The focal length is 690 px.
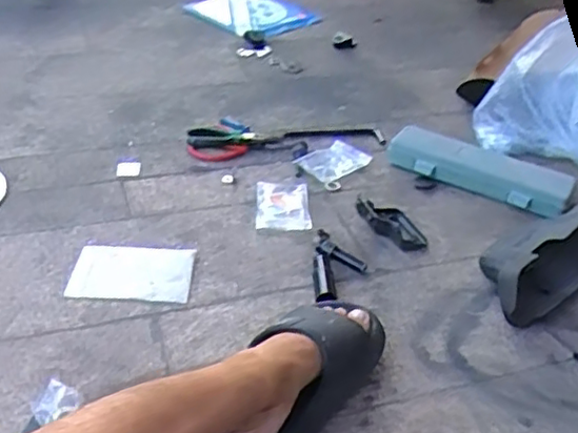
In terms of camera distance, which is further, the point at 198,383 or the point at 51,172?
the point at 51,172

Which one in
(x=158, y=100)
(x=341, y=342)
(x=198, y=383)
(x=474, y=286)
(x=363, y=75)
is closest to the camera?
(x=198, y=383)

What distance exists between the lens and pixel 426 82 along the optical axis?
1.400m

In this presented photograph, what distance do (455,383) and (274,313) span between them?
226 mm

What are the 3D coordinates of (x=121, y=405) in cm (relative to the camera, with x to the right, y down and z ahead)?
(-11.3, 12.8, 46.3)

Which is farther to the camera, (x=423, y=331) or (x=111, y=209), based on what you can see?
(x=111, y=209)

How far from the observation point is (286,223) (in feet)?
3.206

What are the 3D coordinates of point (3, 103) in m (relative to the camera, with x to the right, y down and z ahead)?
(-0.475, -0.188, 1.136)

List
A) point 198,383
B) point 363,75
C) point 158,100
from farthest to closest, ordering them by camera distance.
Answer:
point 363,75 → point 158,100 → point 198,383

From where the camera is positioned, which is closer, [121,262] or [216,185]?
[121,262]

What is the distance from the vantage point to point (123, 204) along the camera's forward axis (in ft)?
3.231

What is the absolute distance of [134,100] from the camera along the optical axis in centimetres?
123.1

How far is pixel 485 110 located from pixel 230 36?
0.613m

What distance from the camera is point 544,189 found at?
104.4 cm

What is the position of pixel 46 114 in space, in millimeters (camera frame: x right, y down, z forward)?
(-407, -173, 1149)

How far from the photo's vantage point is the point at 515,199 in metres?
1.047

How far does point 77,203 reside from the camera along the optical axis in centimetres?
97.5

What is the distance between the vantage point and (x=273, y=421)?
2.129 ft

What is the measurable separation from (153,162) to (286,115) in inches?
11.84

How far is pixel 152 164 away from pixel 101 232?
0.596 feet

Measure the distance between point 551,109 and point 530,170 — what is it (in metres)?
0.130

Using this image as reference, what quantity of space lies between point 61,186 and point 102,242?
0.463ft

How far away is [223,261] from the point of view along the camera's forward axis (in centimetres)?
90.6
